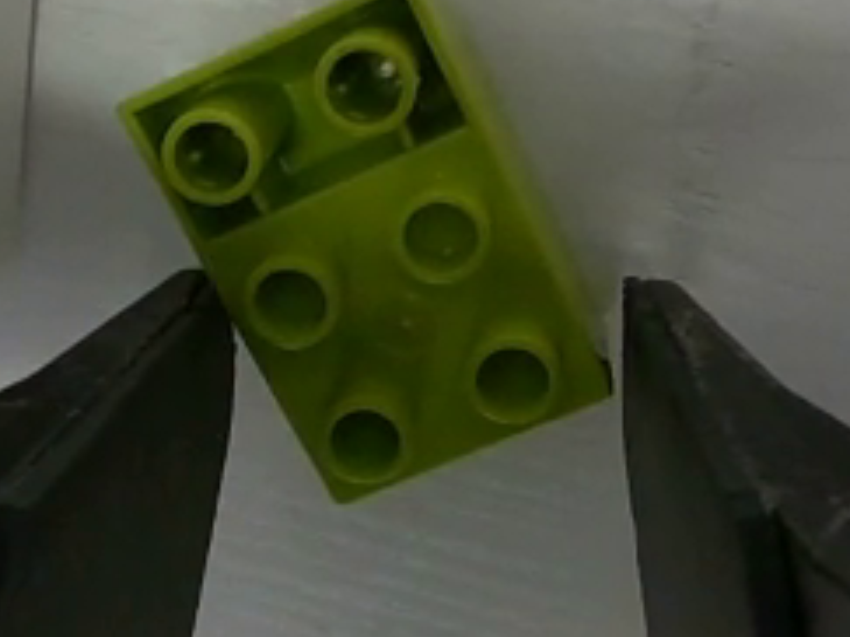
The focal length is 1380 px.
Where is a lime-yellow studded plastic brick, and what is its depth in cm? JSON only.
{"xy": [344, 183], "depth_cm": 13.5}
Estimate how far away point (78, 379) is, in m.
0.110
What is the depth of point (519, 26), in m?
0.146
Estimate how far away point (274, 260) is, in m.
0.134
